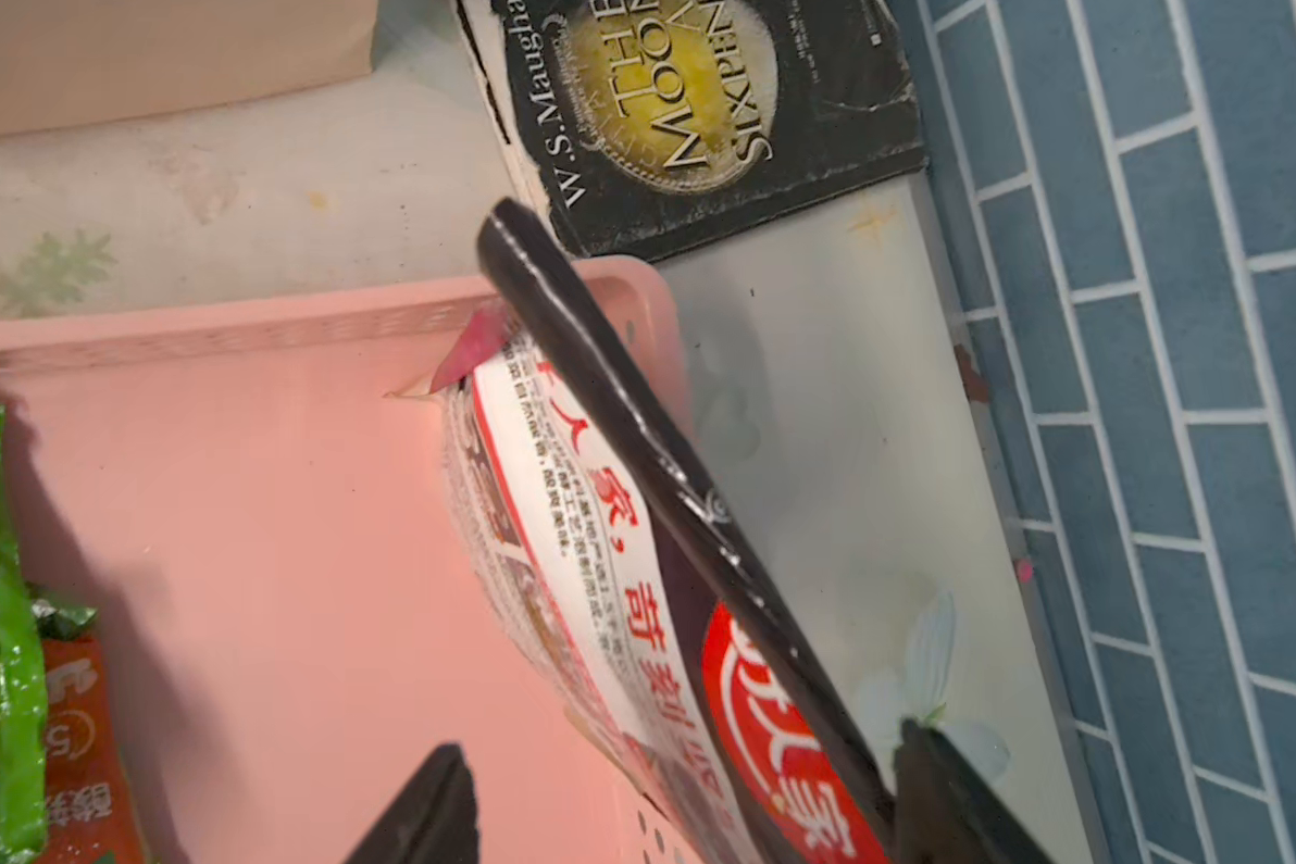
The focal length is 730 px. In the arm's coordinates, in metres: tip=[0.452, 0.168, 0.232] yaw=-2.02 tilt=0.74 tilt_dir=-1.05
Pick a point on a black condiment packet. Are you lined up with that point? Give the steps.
Black condiment packet: at (632, 566)
Spot straight below the gripper: (540, 655)
Gap right in the picture ≈ 0.002 m
Gap up in the picture ≈ 0.021 m
Picture right, in the arm's axes = (cos(yaw), sin(yaw)) = (cos(-2.02), sin(-2.02)) = (-0.434, -0.901)
Picture up, in the arm's axes = (-sin(yaw), cos(yaw)) = (0.901, -0.434)
Move = gap right × picture right + gap up × picture up = 0.002 × (-0.434, -0.901) + 0.021 × (0.901, -0.434) = (0.018, -0.011) m
Target = tip + move = (0.452, 0.168) + (0.018, -0.011) = (0.470, 0.157) m
Length of the move = √(0.018² + (-0.011)²) = 0.021 m
Lined up (within 0.02 m)? 0.021 ≥ 0.02, so no
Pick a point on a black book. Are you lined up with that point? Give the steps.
Black book: at (688, 59)
Spot straight below the gripper: (540, 655)
Gap right in the picture ≈ 0.108 m
Gap up in the picture ≈ 0.209 m
Picture right, in the arm's axes = (cos(yaw), sin(yaw)) = (cos(-2.02), sin(-2.02)) = (-0.434, -0.901)
Picture up, in the arm's axes = (-sin(yaw), cos(yaw)) = (0.901, -0.434)
Move = gap right × picture right + gap up × picture up = 0.108 × (-0.434, -0.901) + 0.209 × (0.901, -0.434) = (0.141, -0.188) m
Target = tip + move = (0.452, 0.168) + (0.141, -0.188) = (0.593, -0.020) m
Length of the move = √(0.141² + (-0.188)²) = 0.235 m
Lined up (within 0.02 m)? 0.235 ≥ 0.02, so no
